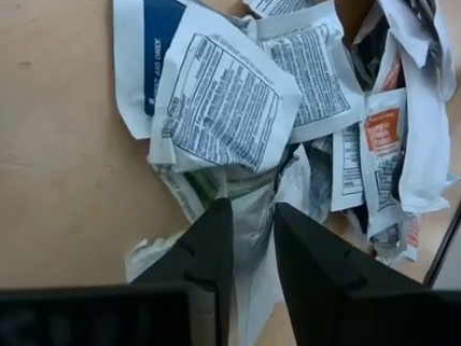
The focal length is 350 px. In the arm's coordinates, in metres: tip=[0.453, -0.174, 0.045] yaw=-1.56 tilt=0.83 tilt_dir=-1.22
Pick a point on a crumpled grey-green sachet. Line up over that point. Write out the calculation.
Crumpled grey-green sachet: pixel (250, 217)
Going straight down, the gripper lands at: (254, 215)
Offset right in the image ≈ -0.001 m
Offset up in the image ≈ -0.001 m
Image right, in the arm's axes = (cos(yaw), sin(yaw)) = (cos(-1.56), sin(-1.56)) = (0.011, -1.000)
Image up, in the arm's axes = (-sin(yaw), cos(yaw)) = (1.000, 0.011)
Move = offset right · image right + offset up · image up = -0.001 · (0.011, -1.000) + (-0.001) · (1.000, 0.011) = (-0.001, 0.001) m
Target = tip + move = (0.453, -0.174) + (-0.001, 0.001) = (0.452, -0.173) m
Distance to move = √((-0.001)² + 0.001²) = 0.001 m
Lined up to begin with (within 0.02 m)? 0.001 < 0.02, so yes
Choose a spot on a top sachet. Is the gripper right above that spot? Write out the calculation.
Top sachet: pixel (223, 104)
Going straight down, the gripper lands at: (254, 215)
Offset right in the image ≈ -0.012 m
Offset up in the image ≈ 0.034 m
Image right, in the arm's axes = (cos(yaw), sin(yaw)) = (cos(-1.56), sin(-1.56)) = (0.011, -1.000)
Image up, in the arm's axes = (-sin(yaw), cos(yaw)) = (1.000, 0.011)
Move = offset right · image right + offset up · image up = -0.012 · (0.011, -1.000) + 0.034 · (1.000, 0.011) = (0.034, 0.012) m
Target = tip + move = (0.453, -0.174) + (0.034, 0.012) = (0.487, -0.162) m
Distance to move = √(0.034² + 0.012²) = 0.036 m
Lined up (within 0.02 m)? 0.036 ≥ 0.02, so no
